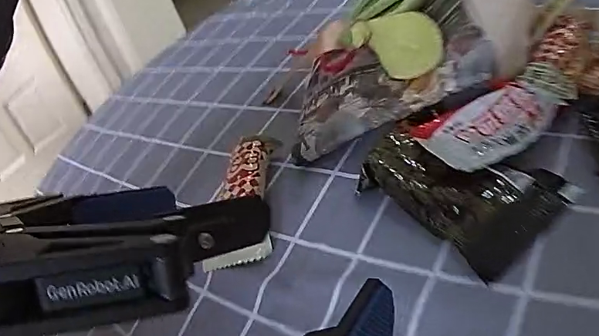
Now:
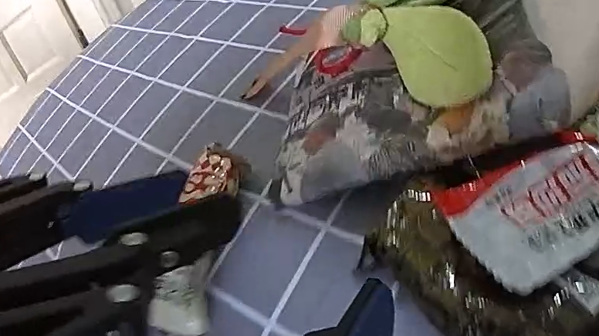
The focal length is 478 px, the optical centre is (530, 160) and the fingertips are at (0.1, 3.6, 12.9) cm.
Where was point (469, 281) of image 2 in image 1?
[434, 177]
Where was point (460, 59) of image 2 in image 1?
[421, 43]
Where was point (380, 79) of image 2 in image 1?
[368, 70]
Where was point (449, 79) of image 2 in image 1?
[414, 58]
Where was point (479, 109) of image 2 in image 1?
[436, 73]
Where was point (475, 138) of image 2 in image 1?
[434, 91]
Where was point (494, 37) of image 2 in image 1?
[445, 28]
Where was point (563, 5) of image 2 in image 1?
out of view
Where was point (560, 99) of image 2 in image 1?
[489, 57]
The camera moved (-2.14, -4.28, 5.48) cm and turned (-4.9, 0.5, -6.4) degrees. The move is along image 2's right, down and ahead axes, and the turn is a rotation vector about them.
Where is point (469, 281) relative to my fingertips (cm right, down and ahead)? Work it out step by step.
Match in image 1: (434, 177)
Lens distortion: small
Without the rotation = (434, 177) rotated by (4.9, -0.5, 6.4) degrees = (430, 125)
Shift in y = 125 - 281 = -156 px
Pixels from centre = 125 - 160 = -35 px
Depth = (focal length * move down - pixels from centre * move ahead) / shift = (478 * (-4.28) - (-35) * 5.48) / (-156) = (-2045.84 - (-191.8)) / (-156) = -1854.04 / (-156) = 11.9 cm
Right of the camera = (x - centre x) * depth / focal length = (469 - 530) * 11.9 / 478 = -1.5 cm
Down from the camera = (y - centre y) * depth / focal length = (281 - 160) * 11.9 / 478 = 3.0 cm
From the fingertips = (right, down, depth) - fingertips = (-1.5, 3.0, 11.9) - (0.1, 3.6, 12.9) = (-1.6, -0.6, -1.0) cm
Would closing now pinch that exact spot? yes
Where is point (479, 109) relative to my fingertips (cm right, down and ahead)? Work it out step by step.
Match in image 1: (436, 73)
Lens distortion: small
Without the rotation = (436, 73) rotated by (4.9, -0.5, 6.4) degrees = (443, 19)
Shift in y = 19 - 109 = -90 px
Pixels from centre = 19 - 160 = -141 px
Depth = (focal length * move down - pixels from centre * move ahead) / shift = (478 * (-4.28) - (-141) * 5.48) / (-90) = (-2045.84 - (-772.68)) / (-90) = -1273.16 / (-90) = 14.1 cm
Right of the camera = (x - centre x) * depth / focal length = (479 - 530) * 14.1 / 478 = -1.5 cm
Down from the camera = (y - centre y) * depth / focal length = (109 - 160) * 14.1 / 478 = -1.5 cm
From the fingertips = (right, down, depth) - fingertips = (-1.5, -1.5, 14.1) - (0.1, 3.6, 12.9) = (-1.6, -5.1, 1.2) cm
Would closing now pinch that exact spot? no
